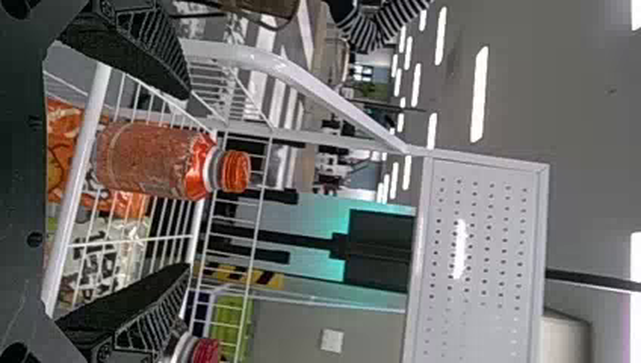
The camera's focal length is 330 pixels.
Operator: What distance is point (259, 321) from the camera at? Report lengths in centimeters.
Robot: That's 207 centimeters.
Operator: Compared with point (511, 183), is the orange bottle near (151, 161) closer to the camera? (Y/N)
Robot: Y
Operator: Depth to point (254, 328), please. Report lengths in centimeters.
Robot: Its depth is about 200 centimeters.
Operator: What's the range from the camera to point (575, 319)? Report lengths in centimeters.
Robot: Somewhere near 200 centimeters.
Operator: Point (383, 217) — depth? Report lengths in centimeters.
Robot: I'd estimate 144 centimeters.
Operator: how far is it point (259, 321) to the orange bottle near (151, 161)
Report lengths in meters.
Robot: Approximately 2.03 meters.
